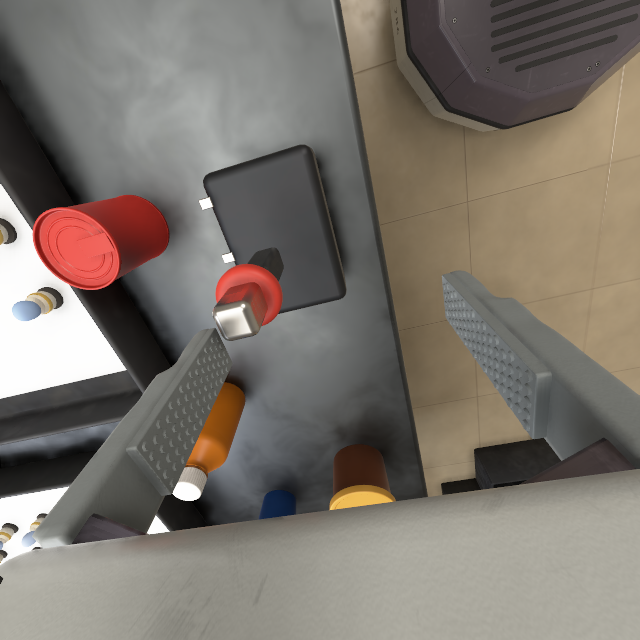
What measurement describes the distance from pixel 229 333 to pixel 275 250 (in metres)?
0.09

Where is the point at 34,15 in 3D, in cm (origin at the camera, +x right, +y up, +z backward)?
(-21.5, 22.9, -23.5)

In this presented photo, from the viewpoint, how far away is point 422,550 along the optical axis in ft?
0.12

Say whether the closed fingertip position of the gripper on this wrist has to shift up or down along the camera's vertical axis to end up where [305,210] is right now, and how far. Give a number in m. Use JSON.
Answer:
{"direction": "up", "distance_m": 0.088}

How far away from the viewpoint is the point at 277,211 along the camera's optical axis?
9.80 inches

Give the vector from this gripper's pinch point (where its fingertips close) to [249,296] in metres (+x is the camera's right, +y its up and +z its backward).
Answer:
(-0.035, 0.012, 0.008)

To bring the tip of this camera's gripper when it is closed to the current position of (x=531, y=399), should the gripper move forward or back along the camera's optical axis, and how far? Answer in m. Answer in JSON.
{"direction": "back", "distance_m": 0.069}

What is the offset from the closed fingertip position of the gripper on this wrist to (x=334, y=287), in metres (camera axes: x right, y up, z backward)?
(0.009, 0.030, -0.132)

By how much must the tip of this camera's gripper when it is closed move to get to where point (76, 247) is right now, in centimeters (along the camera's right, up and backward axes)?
(-18.6, 5.6, -8.8)

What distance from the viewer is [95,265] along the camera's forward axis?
0.789 feet

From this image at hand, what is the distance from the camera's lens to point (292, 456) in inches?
17.87

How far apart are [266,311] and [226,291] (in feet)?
0.07

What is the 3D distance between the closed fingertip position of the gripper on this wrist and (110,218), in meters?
0.20

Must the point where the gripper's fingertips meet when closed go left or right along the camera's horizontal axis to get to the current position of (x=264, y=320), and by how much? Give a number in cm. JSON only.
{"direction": "left", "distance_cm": 3.3}

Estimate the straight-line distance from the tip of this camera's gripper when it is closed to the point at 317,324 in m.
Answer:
0.21

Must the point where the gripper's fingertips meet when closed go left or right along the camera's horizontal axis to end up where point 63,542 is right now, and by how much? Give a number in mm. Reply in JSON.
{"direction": "left", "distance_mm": 60}

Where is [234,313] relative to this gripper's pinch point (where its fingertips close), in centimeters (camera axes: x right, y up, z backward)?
(-4.0, 0.4, 1.4)

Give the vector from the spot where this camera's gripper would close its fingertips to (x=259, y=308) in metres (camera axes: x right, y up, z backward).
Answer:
(-0.032, 0.007, 0.002)

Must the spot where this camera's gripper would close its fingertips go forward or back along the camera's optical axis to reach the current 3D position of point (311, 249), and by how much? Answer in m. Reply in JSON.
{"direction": "forward", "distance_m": 0.116}
